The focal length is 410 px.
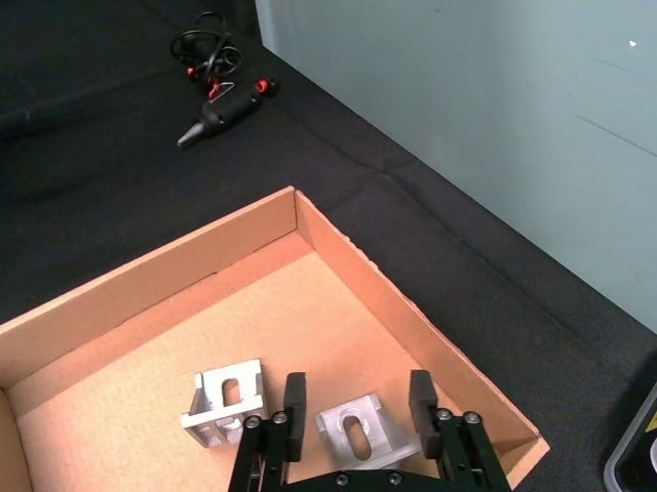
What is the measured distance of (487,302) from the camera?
267mm

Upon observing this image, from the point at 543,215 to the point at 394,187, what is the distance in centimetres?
37.9

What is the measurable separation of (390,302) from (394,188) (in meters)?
0.125

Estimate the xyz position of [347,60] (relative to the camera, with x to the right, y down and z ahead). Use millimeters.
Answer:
(40, -372, 804)

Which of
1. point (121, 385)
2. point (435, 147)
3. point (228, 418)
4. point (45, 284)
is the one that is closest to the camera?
point (228, 418)

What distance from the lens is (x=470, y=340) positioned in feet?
0.826

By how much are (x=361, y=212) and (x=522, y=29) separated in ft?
1.215

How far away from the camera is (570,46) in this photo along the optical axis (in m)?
0.459

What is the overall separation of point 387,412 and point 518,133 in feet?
1.601

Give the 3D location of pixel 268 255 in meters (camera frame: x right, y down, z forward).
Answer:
(-0.042, 0.006, 0.284)

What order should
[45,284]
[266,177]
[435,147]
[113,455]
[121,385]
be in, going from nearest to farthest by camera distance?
[113,455] → [121,385] → [45,284] → [266,177] → [435,147]

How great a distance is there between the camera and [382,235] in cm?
30.1

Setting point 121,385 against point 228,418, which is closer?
point 228,418

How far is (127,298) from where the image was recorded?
0.785 ft

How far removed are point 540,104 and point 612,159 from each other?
11.1 cm

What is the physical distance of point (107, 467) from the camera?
200 millimetres

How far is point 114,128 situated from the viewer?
1.210ft

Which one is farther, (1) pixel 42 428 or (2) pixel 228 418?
(1) pixel 42 428

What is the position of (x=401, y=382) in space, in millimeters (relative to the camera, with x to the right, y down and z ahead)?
(43, 79, 233)

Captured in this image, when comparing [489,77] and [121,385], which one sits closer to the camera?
[121,385]

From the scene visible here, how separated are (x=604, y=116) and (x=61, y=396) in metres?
0.577

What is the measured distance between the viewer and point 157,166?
0.340m

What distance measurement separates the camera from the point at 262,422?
13.7 centimetres
